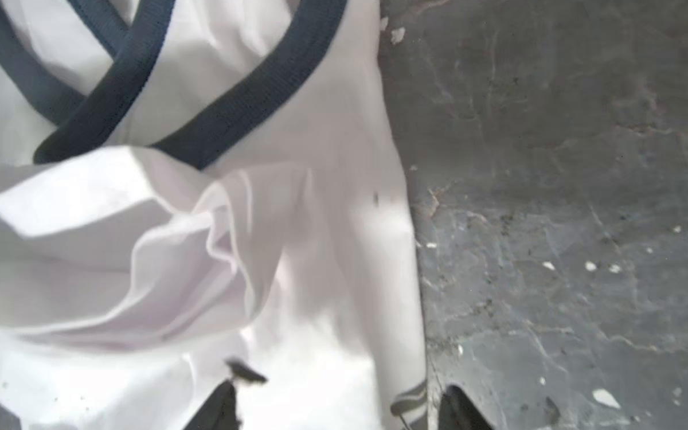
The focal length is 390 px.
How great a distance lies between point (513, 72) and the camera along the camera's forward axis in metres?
0.132

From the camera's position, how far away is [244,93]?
0.134m

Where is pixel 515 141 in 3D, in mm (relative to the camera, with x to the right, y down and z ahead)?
(61, -25, 137)

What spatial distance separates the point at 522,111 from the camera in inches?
5.29

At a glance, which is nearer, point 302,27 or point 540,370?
point 302,27

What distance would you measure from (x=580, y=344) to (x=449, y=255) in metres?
0.055

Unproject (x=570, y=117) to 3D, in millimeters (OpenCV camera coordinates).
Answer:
(78, -32, 131)

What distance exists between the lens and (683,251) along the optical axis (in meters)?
0.132

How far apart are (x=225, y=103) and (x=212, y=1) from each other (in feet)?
0.120

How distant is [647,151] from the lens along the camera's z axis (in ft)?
0.421

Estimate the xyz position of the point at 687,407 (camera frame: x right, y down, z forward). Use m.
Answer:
(0.120, 0.062, 0.142)

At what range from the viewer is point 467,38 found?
13.3 cm

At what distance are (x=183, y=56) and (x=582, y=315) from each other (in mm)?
173

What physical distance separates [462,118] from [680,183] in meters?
0.073

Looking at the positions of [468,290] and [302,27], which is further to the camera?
[468,290]

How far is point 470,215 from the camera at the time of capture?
0.478 ft

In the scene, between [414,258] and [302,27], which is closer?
[302,27]

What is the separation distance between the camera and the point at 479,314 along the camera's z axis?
0.152 meters

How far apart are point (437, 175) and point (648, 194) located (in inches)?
2.75

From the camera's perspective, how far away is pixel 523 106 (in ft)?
0.440
